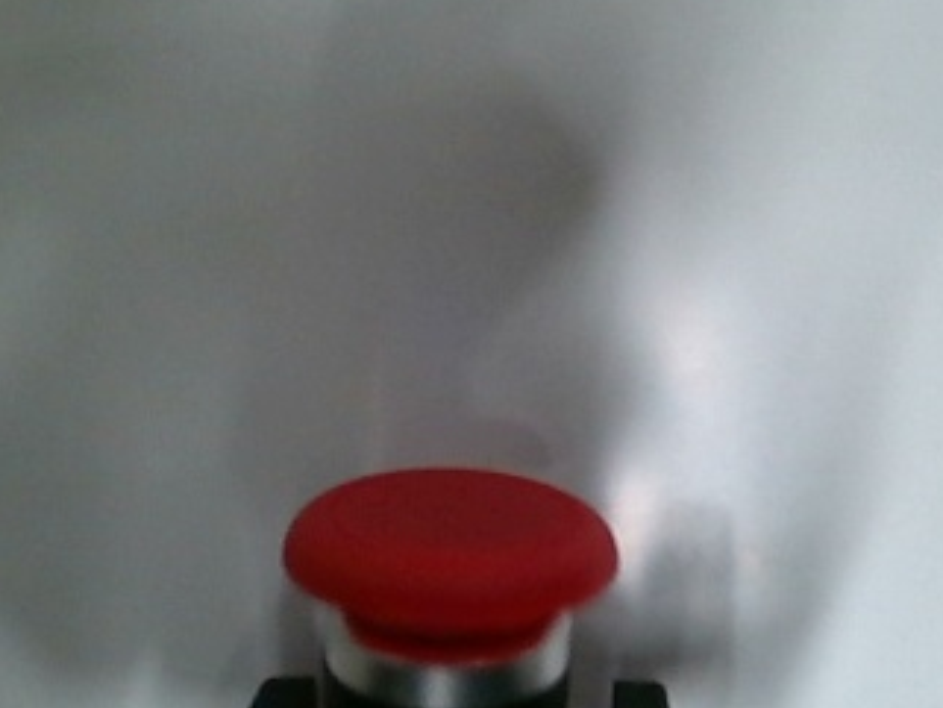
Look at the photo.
Q: How broad is the red button in meters?
A: Best guess: 0.04m.
Q: What is the depth value of the red button in meters?
A: Depth: 0.13m.
